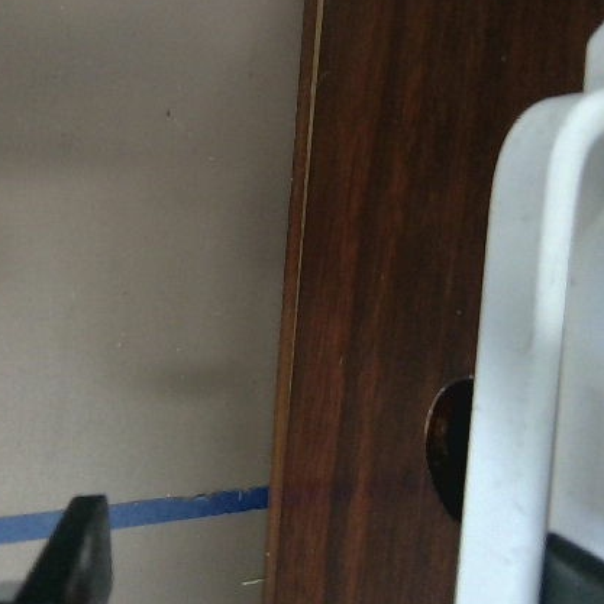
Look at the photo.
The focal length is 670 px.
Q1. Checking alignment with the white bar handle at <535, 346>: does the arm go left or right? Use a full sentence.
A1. The side of the gripper that the white bar handle at <535, 346> is on is the right.

